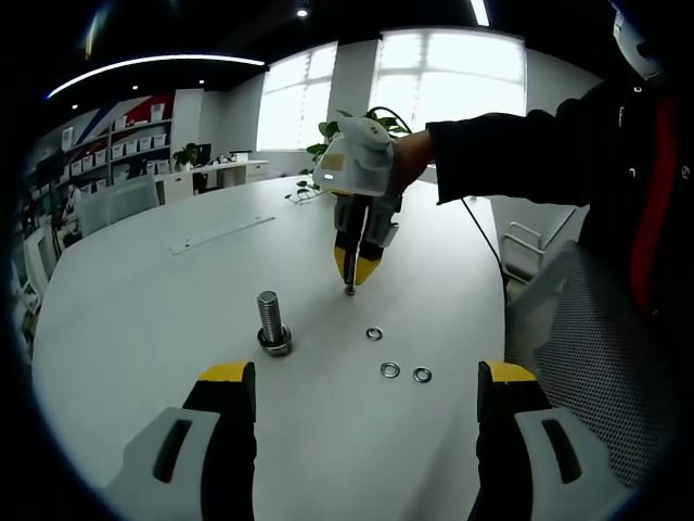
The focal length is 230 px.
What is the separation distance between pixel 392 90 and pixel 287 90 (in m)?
2.014

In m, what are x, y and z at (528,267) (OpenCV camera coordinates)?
(1.023, 0.008, 1.131)

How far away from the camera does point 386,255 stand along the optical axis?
45.2 centimetres

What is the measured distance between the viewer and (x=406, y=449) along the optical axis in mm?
139

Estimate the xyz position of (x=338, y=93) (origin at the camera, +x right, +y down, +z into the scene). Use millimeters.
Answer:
(-295, -2331, 2469)

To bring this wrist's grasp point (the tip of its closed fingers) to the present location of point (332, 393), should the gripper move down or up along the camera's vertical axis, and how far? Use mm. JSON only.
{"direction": "down", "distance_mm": 56}

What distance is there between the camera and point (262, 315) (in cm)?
19.4

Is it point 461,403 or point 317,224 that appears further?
point 317,224

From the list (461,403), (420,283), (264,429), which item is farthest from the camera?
(420,283)

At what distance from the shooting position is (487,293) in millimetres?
367

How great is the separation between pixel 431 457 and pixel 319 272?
11.84 inches

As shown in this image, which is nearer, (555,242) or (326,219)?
(326,219)

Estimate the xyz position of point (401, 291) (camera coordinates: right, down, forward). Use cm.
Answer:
(6.3, 3.8, 34.5)

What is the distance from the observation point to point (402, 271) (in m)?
0.403

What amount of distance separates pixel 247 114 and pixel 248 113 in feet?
0.121

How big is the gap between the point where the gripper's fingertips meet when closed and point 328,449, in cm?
9.0

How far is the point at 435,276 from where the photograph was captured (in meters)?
0.402

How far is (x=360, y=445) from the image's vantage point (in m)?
0.141

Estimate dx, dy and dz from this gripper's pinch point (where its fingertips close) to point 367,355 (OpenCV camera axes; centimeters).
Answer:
(0.3, 3.5, 11.4)

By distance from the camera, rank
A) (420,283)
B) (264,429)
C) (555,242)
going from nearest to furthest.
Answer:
(264,429) < (420,283) < (555,242)

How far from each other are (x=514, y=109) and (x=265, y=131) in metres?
3.987

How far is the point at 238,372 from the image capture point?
88 mm

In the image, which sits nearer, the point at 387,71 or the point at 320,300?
the point at 320,300

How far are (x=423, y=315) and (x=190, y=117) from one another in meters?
6.107

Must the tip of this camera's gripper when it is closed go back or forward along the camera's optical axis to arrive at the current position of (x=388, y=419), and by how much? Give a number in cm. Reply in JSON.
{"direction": "forward", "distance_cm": 5.0}

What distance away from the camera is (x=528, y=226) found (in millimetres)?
1817

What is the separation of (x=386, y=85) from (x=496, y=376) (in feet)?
10.070
